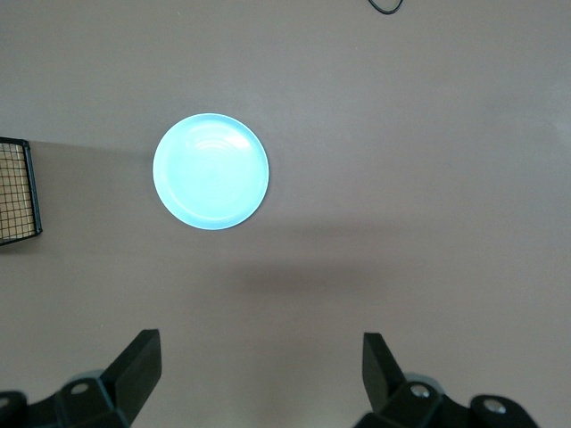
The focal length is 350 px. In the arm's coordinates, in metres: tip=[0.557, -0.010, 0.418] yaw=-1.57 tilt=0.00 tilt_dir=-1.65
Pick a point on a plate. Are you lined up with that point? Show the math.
Plate: at (211, 169)
Spot straight below the gripper: (278, 221)
Offset right in the image ≈ -0.109 m
Offset up in the image ≈ 0.089 m
Image right, in the arm's axes = (cos(yaw), sin(yaw)) = (cos(-1.57), sin(-1.57)) = (0.001, -1.000)
Image up, in the arm's axes = (-sin(yaw), cos(yaw)) = (1.000, 0.001)
Move = offset right × image right + offset up × image up = -0.109 × (0.001, -1.000) + 0.089 × (1.000, 0.001) = (0.089, 0.109) m
Target = tip + move = (0.557, -0.010) + (0.089, 0.109) = (0.646, 0.099) m
Length of the move = √(0.089² + 0.109²) = 0.141 m
Lined up (within 0.02 m)? 0.141 ≥ 0.02, so no
